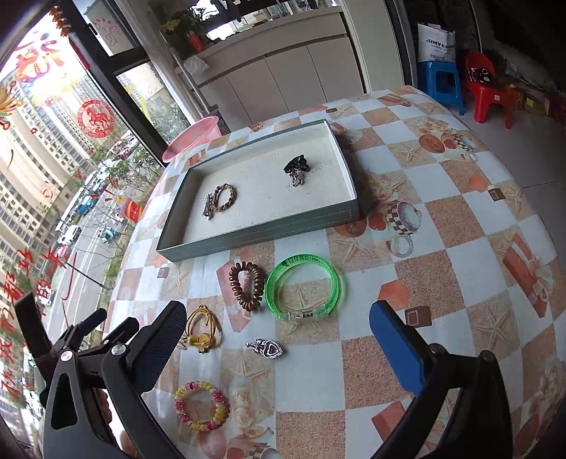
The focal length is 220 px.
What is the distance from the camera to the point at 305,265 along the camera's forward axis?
0.234 metres

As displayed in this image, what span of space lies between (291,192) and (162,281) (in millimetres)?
240

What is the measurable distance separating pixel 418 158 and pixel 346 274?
0.208m

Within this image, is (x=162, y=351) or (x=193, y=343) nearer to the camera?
(x=162, y=351)

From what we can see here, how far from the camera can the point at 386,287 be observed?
0.186 m

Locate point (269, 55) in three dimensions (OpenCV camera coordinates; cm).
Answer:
(-4.9, -119.4, 101.5)

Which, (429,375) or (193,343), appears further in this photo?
(193,343)

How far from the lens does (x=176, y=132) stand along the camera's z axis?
1315 mm

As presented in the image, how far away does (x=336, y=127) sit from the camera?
36.3 cm

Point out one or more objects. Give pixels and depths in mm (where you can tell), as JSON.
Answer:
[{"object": "pink basin", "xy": [194, 139]}, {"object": "table", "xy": [442, 247], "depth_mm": 179}, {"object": "grey-green tray", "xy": [254, 236], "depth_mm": 261}, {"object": "braided brown bracelet", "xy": [224, 197]}, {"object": "yellow tie", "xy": [201, 326]}, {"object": "brown spiral tie", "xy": [247, 286]}]

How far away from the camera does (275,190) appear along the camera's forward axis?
315mm

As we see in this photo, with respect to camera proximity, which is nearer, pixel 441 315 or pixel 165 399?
pixel 441 315

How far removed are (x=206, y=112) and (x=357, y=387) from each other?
64.22 inches

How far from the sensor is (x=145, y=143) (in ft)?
3.383

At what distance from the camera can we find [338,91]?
3.995ft

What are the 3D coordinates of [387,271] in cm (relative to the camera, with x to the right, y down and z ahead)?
(10.9, 3.0, 19.3)

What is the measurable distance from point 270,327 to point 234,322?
0.045m

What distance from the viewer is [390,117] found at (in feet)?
1.062
